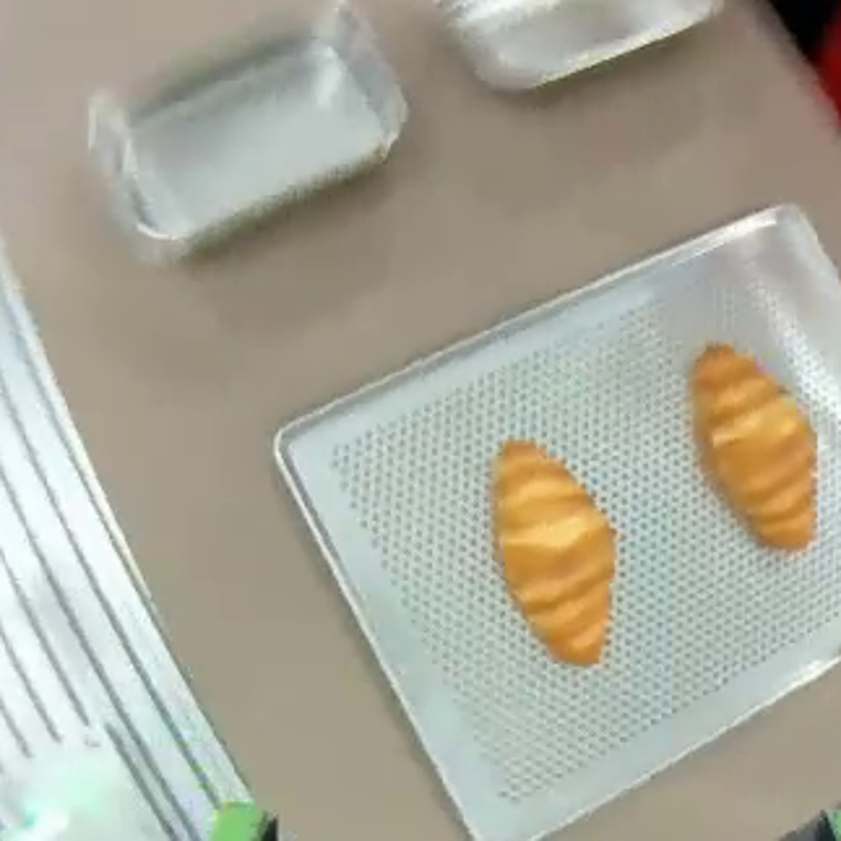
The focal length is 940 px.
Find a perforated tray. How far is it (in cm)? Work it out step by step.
Location: (722, 623)
Edges: (530, 314), (737, 723)
Apparent span = √((737 - 530)² + (723 - 314)²) = 458 px
Actual span ≈ 30.8 cm
Distance = focal length · actual span / apparent span = 940 · 30.8 / 458 = 63.2 cm
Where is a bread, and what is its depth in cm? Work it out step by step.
Location: (555, 540)
Edges: (554, 459), (554, 654)
Apparent span = 654 - 459 = 195 px
Actual span ≈ 12.0 cm
Distance = focal length · actual span / apparent span = 940 · 12.0 / 195 = 57.8 cm
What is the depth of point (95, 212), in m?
0.56
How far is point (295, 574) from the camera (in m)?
0.58
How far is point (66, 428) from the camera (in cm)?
67.6
